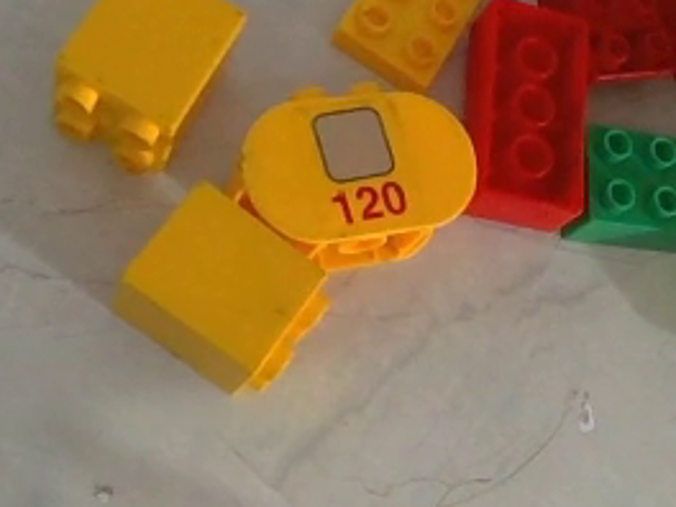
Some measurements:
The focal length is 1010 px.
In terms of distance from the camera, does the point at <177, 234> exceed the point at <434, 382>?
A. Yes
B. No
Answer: B.
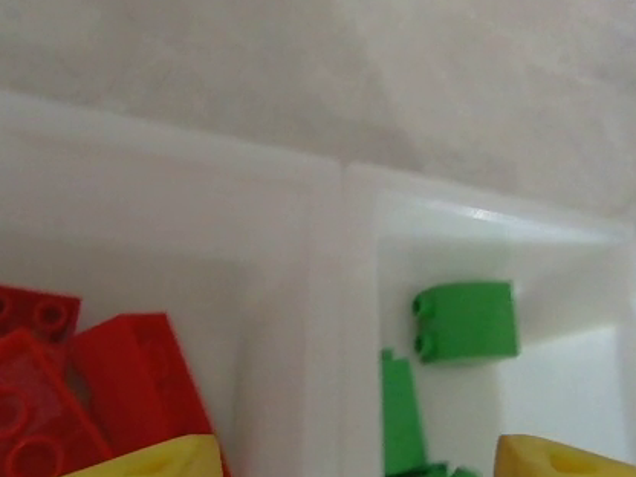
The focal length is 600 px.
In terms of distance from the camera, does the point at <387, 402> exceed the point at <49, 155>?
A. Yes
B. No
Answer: A.
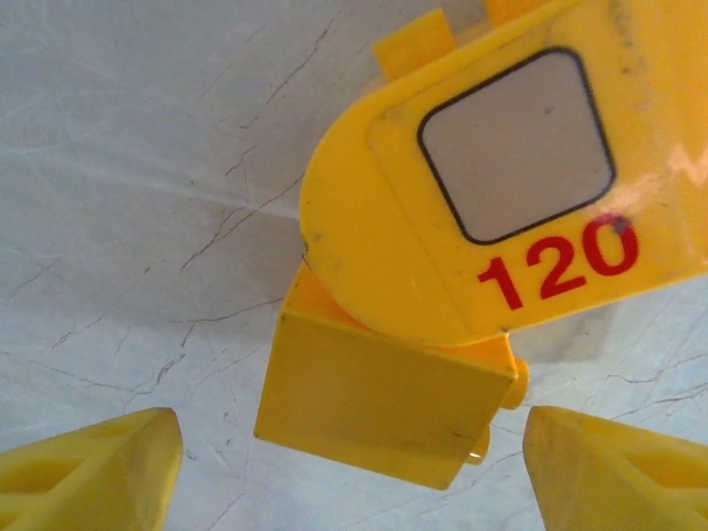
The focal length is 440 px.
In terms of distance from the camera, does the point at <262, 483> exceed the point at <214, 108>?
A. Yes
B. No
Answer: A.
